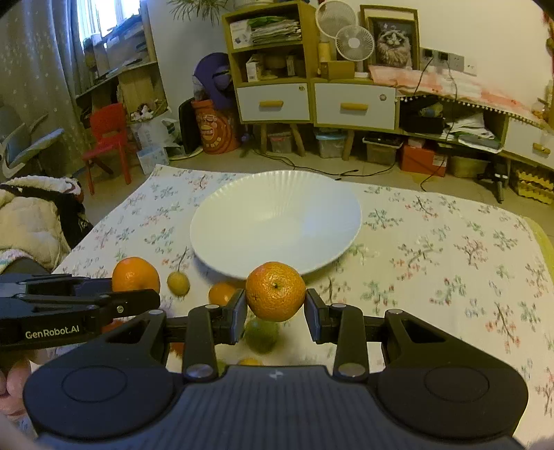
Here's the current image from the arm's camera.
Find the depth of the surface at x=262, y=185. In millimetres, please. 383 mm.
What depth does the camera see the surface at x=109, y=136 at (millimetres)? 1410 mm.
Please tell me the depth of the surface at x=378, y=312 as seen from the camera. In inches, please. 9.2 in.
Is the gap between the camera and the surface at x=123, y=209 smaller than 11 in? No.
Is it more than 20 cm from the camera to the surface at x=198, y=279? Yes.
